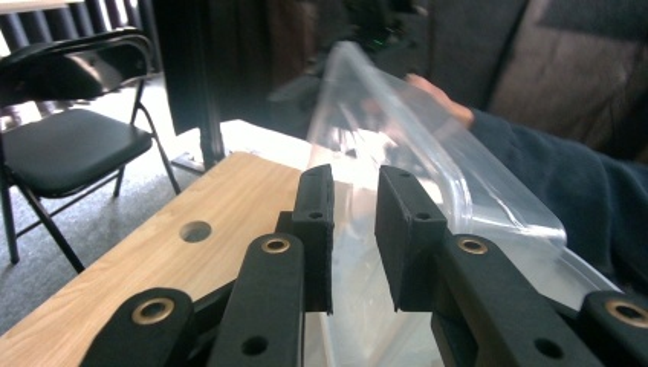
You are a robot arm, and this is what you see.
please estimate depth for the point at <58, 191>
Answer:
Approx. 33.5 in.
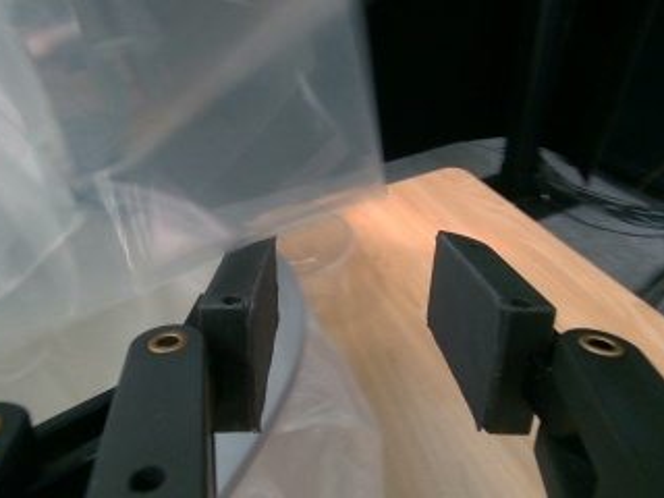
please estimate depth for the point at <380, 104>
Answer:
Approx. 54.6 in.
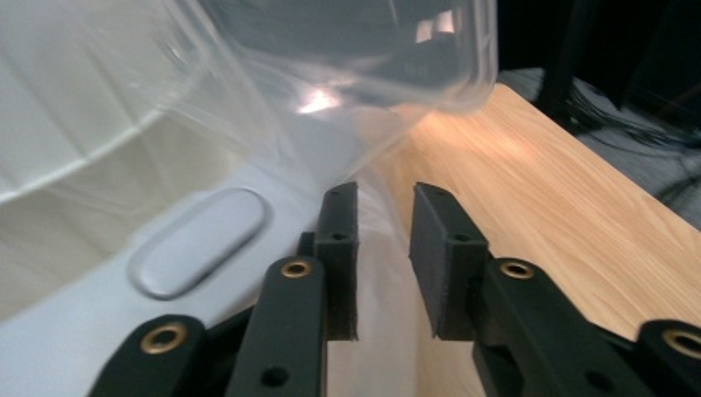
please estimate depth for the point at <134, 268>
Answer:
Approx. 3.8 in.
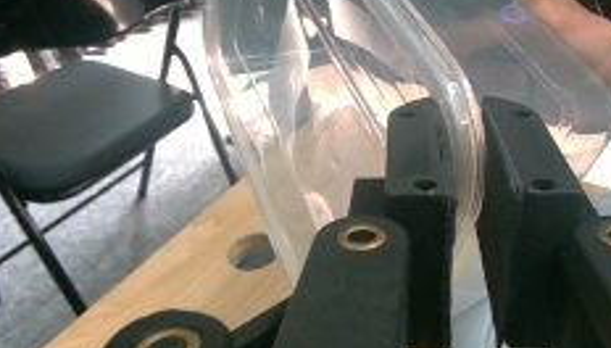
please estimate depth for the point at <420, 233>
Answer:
Approx. 3.2 in.
